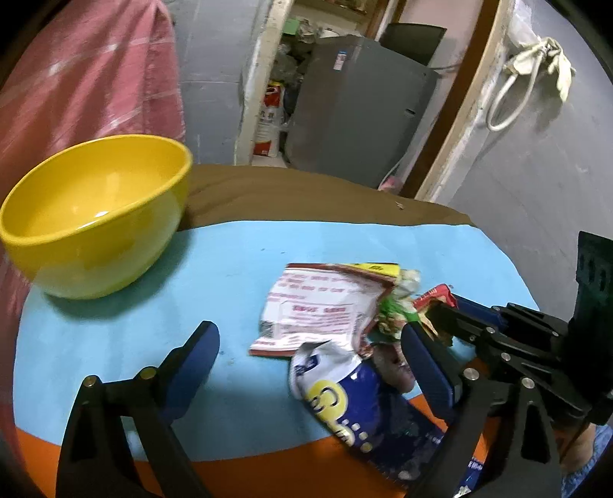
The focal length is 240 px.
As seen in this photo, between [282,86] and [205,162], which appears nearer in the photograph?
[205,162]

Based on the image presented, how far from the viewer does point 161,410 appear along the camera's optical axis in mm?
50

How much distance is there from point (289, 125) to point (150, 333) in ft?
4.848

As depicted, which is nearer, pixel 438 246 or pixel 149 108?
pixel 438 246

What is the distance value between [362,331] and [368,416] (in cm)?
4.5

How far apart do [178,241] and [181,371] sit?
0.106 metres

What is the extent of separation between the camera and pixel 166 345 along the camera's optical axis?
100 millimetres

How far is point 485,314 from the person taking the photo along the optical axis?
137mm

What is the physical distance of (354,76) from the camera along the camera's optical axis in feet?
2.420

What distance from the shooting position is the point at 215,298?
128mm

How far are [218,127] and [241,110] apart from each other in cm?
6.8

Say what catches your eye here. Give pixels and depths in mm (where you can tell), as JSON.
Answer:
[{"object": "dark blue bag", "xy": [356, 413], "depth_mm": 94}, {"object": "flat white packet", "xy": [325, 307], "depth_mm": 111}, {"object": "white cord", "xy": [532, 80]}]

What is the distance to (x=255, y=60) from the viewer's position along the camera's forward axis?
1.259 feet

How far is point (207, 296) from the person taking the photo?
12.7 cm

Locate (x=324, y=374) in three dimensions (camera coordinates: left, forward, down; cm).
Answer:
(-0.8, 10.2, 5.5)

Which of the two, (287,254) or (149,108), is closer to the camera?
(287,254)

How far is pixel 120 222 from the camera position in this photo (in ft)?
0.231

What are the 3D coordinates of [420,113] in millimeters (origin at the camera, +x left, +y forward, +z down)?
(-565, 919, -724)
